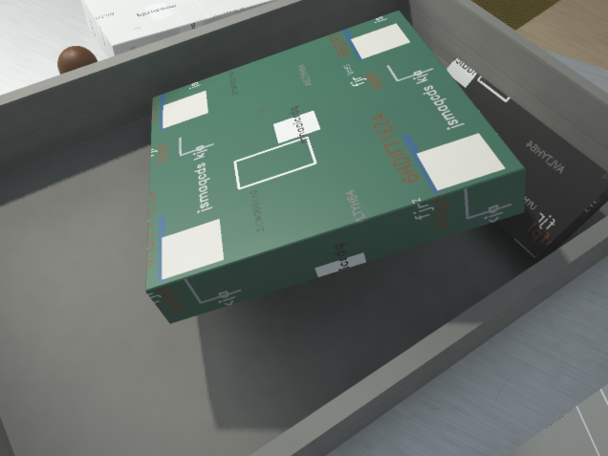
Ranking the point at (548,434) and the box at (176,1) by depth, the farther comes out as the box at (176,1).
The point at (547,169) has a depth from the camera of 47.1 cm.
The depth at the point at (20,303) is 44.2 cm.
The point at (445,377) sits 43.1 cm from the camera.
